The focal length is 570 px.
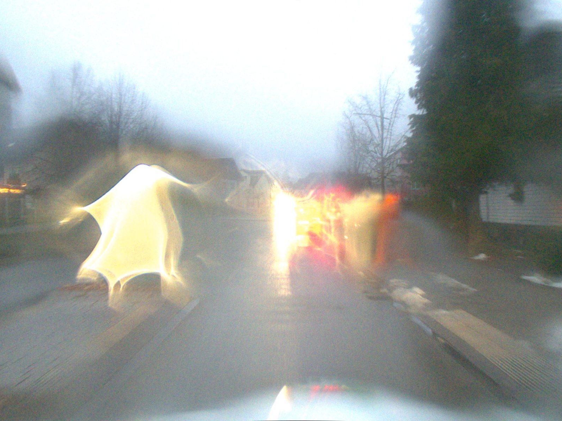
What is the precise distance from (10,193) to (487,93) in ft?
90.0

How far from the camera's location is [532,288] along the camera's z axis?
33.1ft

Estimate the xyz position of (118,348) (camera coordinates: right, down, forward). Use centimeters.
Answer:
(-175, 142, 616)

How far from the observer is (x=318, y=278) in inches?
489

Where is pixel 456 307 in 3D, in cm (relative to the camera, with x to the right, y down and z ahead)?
(269, 142, 863)

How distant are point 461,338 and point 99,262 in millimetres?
6093

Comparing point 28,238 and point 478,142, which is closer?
point 478,142

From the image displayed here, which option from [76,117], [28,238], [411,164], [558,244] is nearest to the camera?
[558,244]

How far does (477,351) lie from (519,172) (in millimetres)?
10449

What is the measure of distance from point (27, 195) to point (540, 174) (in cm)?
3008

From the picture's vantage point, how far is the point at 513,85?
47.2 feet

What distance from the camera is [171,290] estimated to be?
933cm

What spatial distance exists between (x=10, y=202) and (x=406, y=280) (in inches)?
1028

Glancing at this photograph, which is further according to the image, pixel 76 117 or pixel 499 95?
pixel 76 117

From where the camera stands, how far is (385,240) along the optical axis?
17.9 metres

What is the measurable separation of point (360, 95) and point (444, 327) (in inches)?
442

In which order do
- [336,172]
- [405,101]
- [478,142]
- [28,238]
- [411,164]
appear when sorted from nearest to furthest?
[478,142]
[411,164]
[405,101]
[28,238]
[336,172]

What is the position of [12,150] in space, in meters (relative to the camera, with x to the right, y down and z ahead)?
(-11.24, -2.40, 24.08)

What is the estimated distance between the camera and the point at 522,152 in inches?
549

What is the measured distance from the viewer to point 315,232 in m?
26.6

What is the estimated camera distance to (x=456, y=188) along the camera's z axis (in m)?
18.3

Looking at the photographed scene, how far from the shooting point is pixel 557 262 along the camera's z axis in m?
11.0

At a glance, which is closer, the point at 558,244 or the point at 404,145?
the point at 558,244
